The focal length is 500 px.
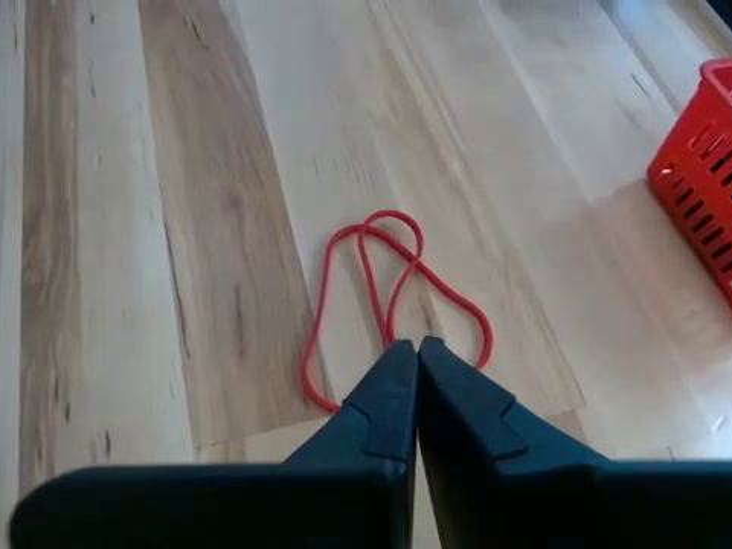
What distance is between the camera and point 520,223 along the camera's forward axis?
20.8 cm

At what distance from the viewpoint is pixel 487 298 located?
18.7 cm

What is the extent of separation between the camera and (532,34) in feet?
0.902

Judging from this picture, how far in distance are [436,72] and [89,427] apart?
0.210 metres

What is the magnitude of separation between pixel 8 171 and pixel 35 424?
0.299 ft

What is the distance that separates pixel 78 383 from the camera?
0.145m

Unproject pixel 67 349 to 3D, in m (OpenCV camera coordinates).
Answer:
(-0.090, 0.023, 0.149)

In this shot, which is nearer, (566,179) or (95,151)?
(95,151)

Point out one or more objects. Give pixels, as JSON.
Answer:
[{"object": "thin red rubber band", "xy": [388, 298]}]

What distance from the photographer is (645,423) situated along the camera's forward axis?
0.176m

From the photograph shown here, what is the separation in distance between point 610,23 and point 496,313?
22.4 cm

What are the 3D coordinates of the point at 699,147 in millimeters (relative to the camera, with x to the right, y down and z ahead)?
(137, -52, 199)

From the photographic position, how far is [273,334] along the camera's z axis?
6.47 inches

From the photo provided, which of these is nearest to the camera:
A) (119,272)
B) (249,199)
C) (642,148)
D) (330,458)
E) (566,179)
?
(330,458)

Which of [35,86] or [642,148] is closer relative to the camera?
[35,86]

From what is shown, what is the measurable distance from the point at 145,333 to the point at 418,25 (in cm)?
20.5

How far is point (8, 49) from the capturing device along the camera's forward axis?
198 millimetres

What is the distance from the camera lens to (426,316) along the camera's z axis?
0.179m
